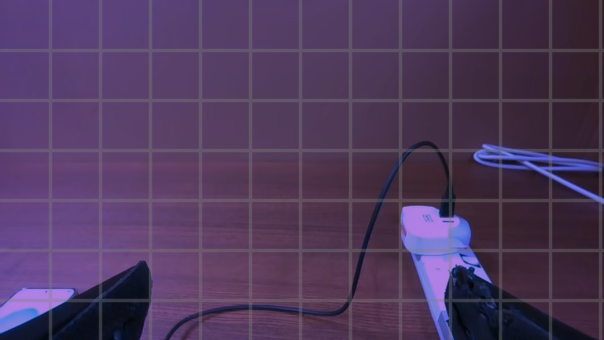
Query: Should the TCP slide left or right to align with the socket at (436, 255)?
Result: Right
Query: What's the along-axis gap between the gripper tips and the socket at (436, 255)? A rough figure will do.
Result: 0.19 metres
